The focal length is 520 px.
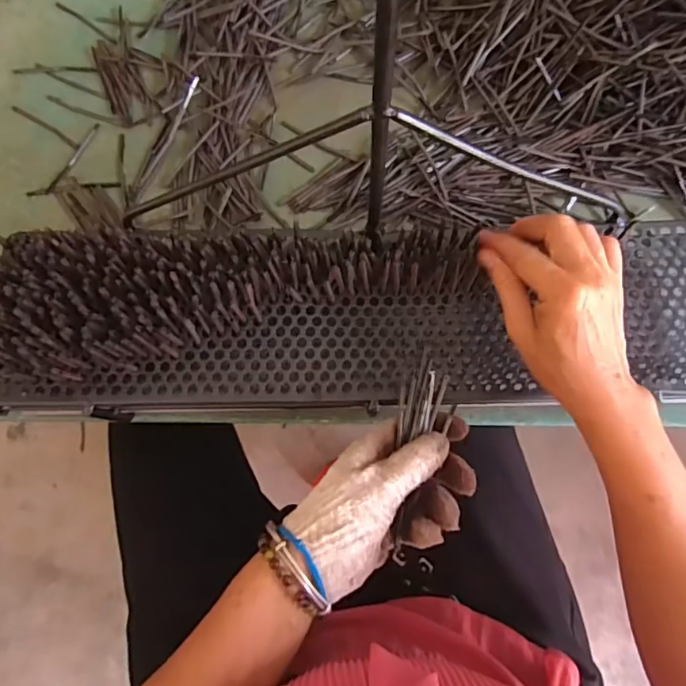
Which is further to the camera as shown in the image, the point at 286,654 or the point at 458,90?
the point at 458,90

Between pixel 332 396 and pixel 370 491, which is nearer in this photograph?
pixel 370 491

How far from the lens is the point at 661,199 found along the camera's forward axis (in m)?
0.51

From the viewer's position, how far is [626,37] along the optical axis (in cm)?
48.4

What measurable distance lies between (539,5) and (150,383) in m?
0.53

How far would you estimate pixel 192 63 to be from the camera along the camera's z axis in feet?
1.82

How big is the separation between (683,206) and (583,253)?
0.28 meters

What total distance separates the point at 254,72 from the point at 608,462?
50.9 centimetres

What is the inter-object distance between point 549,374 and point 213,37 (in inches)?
20.29

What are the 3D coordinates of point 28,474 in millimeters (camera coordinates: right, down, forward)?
(-608, 243, 1072)

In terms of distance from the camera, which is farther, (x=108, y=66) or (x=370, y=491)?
(x=108, y=66)

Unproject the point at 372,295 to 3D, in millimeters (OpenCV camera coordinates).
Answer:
(25, -43, 430)

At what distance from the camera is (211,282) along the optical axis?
1.277 ft

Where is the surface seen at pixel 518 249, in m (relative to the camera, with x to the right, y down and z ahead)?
(0.118, -0.065, 0.343)

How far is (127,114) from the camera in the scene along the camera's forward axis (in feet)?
1.81

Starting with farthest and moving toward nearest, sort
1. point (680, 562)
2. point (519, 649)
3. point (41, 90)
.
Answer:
point (41, 90), point (519, 649), point (680, 562)

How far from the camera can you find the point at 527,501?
1.742 ft

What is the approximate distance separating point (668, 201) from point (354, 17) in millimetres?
399

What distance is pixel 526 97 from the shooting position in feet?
1.71

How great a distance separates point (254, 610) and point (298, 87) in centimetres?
49.4

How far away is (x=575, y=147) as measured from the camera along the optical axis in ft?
1.66

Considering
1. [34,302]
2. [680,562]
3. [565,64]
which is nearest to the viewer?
[680,562]

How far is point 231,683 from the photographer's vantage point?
329 mm
